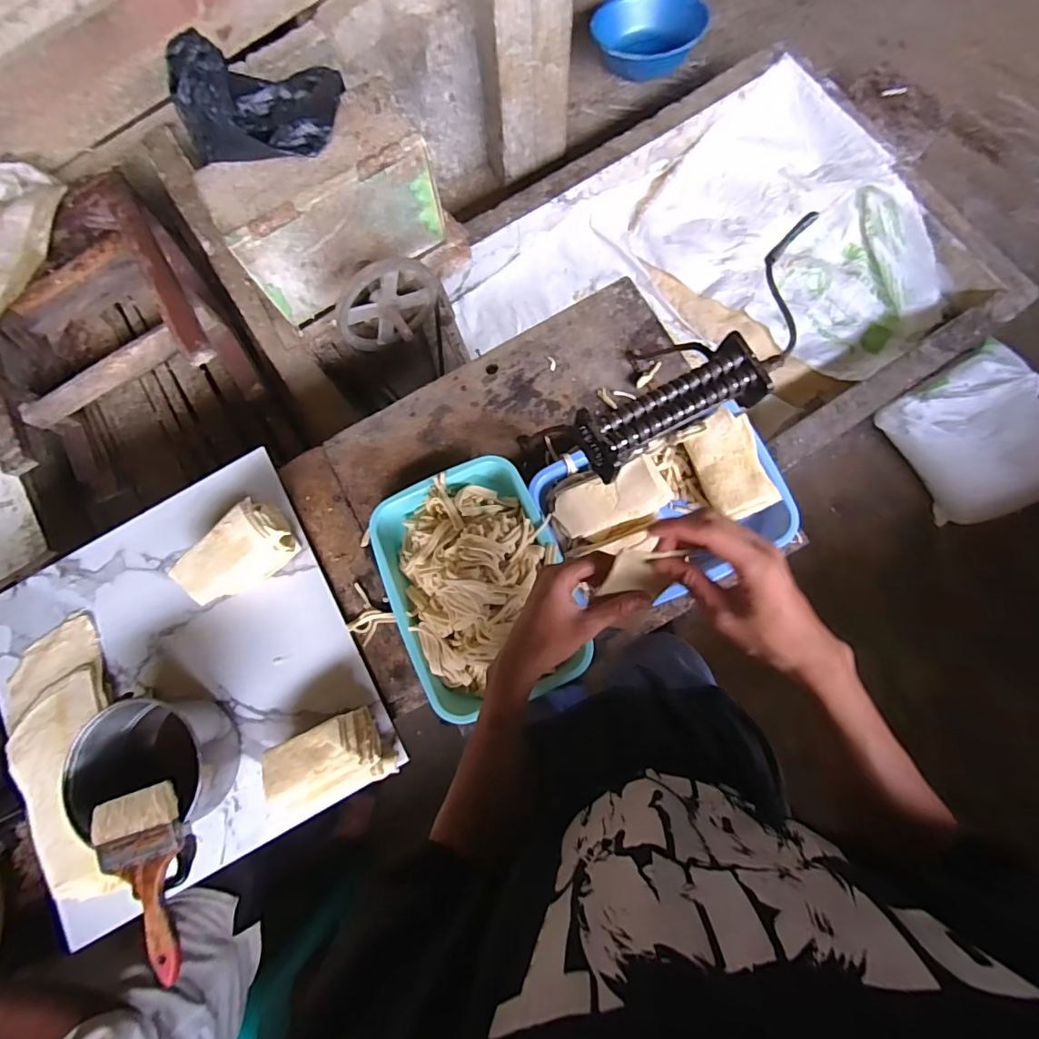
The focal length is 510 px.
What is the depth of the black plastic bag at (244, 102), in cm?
75.5
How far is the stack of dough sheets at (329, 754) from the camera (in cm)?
61.9
